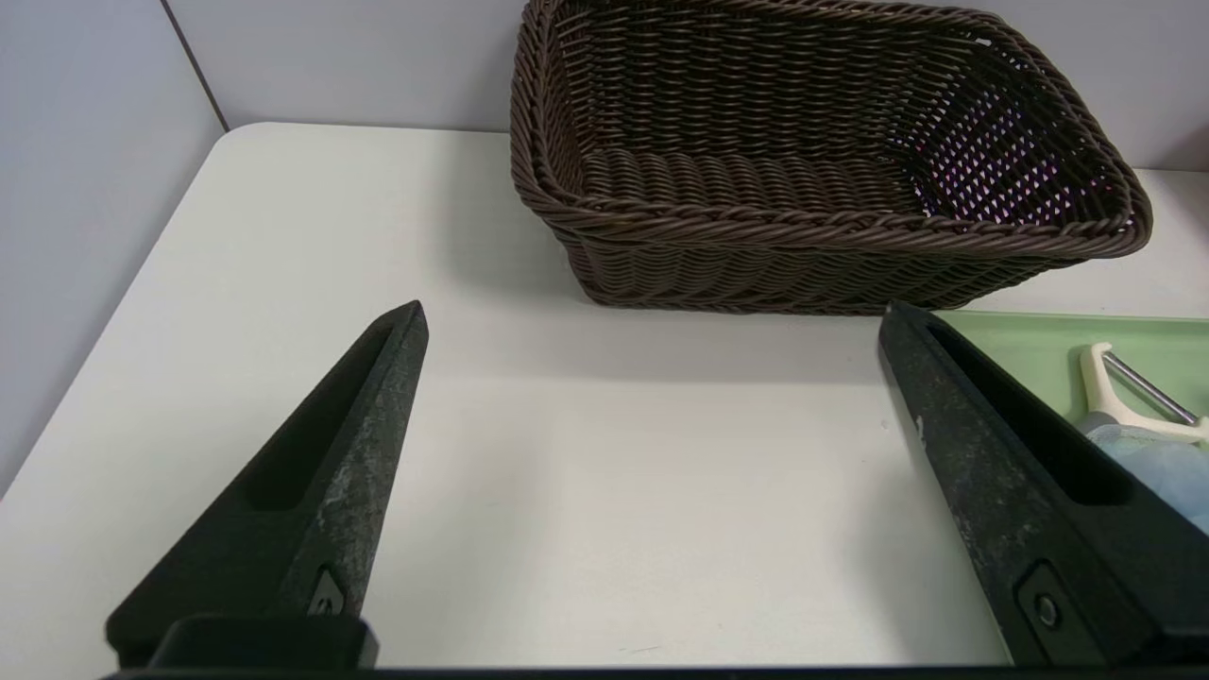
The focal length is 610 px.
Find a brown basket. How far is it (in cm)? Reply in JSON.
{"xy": [804, 157], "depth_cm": 42.3}
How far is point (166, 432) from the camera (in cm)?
28.8
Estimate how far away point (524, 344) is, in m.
0.332
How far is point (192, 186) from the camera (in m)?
0.387
